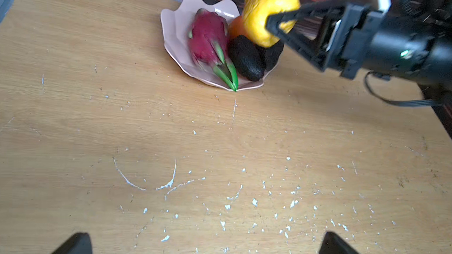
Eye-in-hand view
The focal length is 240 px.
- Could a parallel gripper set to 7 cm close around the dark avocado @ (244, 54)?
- yep
